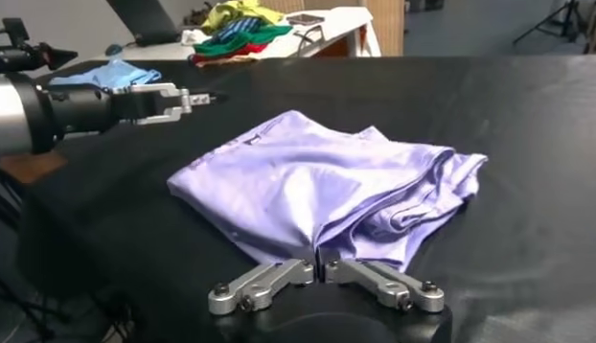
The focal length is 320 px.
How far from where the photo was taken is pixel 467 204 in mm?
277

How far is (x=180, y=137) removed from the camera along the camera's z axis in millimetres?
534

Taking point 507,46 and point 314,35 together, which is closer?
point 314,35

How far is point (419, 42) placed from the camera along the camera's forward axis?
10.755 ft

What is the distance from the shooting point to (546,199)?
263mm

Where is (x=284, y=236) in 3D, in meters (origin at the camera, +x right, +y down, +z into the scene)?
(-0.012, 0.054, 0.263)

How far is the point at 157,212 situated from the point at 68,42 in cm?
323.9

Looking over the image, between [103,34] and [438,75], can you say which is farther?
[103,34]

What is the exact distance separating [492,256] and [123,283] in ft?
1.059

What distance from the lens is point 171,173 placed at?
0.437 metres

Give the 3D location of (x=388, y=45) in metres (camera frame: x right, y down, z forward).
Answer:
(0.743, -1.031, 2.592)

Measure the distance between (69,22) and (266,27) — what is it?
106.55 inches

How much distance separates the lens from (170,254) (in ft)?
0.997

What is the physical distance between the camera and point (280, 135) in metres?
0.385

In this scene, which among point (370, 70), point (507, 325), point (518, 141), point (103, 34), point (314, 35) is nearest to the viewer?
point (507, 325)

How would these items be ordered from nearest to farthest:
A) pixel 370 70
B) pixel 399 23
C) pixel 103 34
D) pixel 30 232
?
1. pixel 30 232
2. pixel 370 70
3. pixel 399 23
4. pixel 103 34

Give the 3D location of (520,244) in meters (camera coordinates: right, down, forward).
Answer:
(0.168, 0.055, 0.233)

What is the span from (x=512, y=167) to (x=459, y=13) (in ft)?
14.468

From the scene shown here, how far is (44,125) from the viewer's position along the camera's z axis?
0.277 metres

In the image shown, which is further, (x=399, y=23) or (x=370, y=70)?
(x=399, y=23)

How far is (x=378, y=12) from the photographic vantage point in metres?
2.430

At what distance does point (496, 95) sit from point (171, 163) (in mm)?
465

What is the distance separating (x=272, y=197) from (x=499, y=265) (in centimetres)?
18.3
